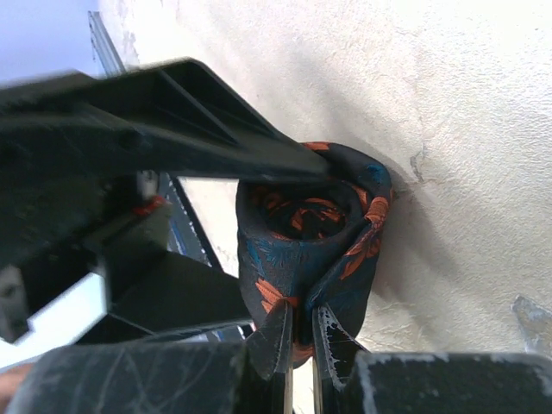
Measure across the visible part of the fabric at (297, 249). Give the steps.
Real size: about 5.5 cm
Endpoints: (238, 236), (375, 268)
Size in pixels = sqrt((375 - 238)^2 + (268 - 236)^2) = 141 px
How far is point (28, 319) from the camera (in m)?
0.15
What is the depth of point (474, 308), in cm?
14.6
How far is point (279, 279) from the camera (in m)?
0.14
